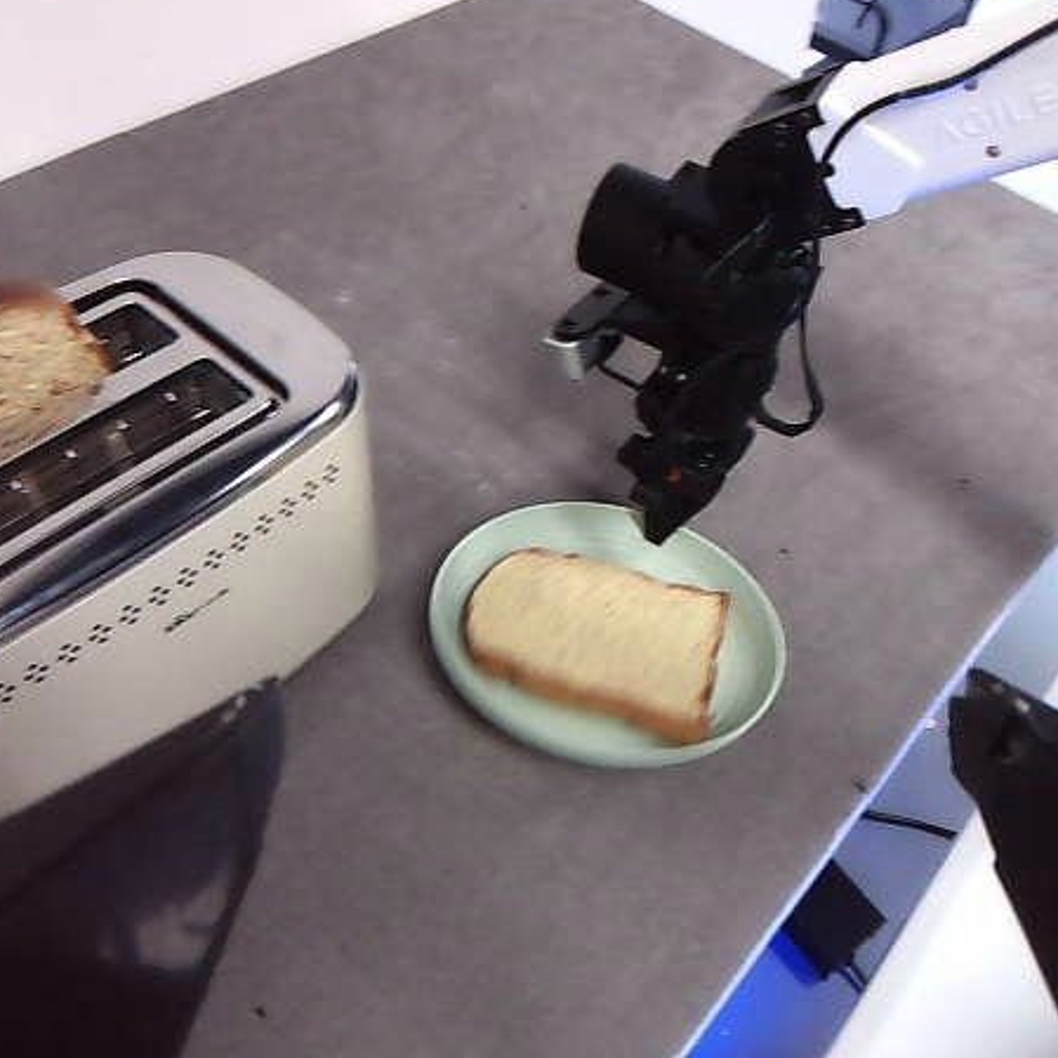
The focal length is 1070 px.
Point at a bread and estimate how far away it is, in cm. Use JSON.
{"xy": [587, 632], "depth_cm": 59.9}
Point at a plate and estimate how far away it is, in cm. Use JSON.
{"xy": [587, 529], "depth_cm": 66.8}
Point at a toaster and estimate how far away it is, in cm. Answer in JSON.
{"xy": [168, 552], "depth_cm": 43.8}
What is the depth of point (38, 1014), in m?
0.084
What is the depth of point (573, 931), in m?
0.524
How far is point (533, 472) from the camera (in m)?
0.715
